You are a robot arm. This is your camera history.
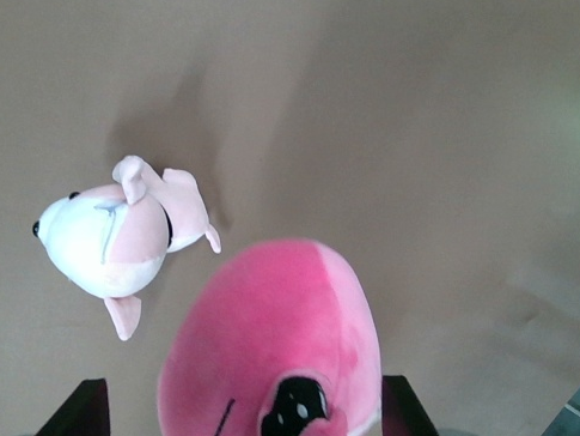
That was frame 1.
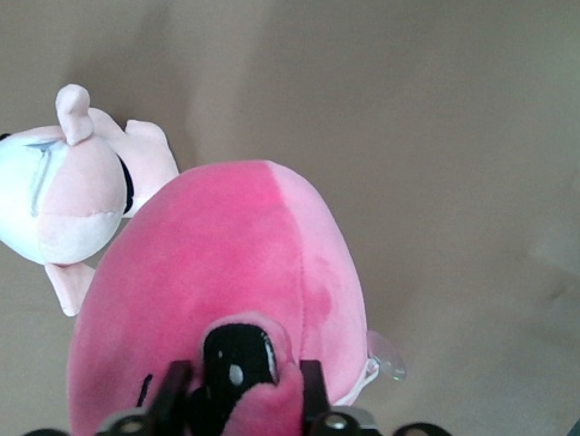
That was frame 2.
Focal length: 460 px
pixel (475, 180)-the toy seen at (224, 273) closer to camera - The toy seen at (224, 273).
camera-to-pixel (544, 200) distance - 55.8 cm.
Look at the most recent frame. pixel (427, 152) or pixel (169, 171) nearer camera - Pixel (169, 171).
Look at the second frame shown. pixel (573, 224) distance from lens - 57.6 cm.
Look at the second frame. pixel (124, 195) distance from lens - 37.0 cm.
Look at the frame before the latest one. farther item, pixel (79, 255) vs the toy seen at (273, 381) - Pixel (79, 255).
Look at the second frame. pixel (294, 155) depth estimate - 49.3 cm.
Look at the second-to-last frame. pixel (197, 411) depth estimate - 22.3 cm.
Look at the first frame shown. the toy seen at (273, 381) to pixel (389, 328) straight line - 48.4 cm.
